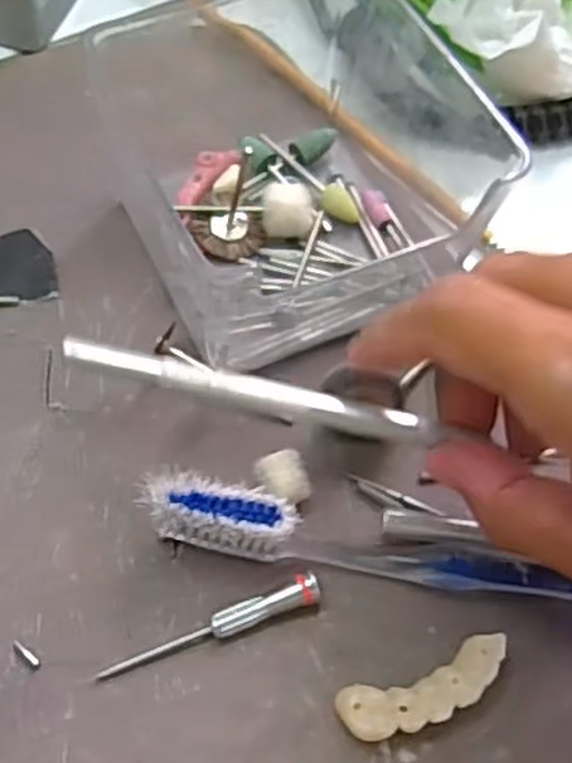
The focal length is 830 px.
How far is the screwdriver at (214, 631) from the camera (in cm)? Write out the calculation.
Edges: (99, 683), (318, 582)
True size parallel to the image plane ≈ 6.2 cm
Size in pixels = √((318 − 99)² + (683 − 582)²) = 241 px
Distance from the camera = focal length × true size ÷ size in pixels = 830 × 6.2 ÷ 241 = 21.4 cm
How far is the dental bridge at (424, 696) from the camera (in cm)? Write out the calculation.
Edges: (339, 721), (507, 652)
True size parallel to the image plane ≈ 4.6 cm
Size in pixels = √((507 − 339)² + (721 − 652)²) = 182 px
Distance from the camera = focal length × true size ÷ size in pixels = 830 × 4.6 ÷ 182 = 21.0 cm
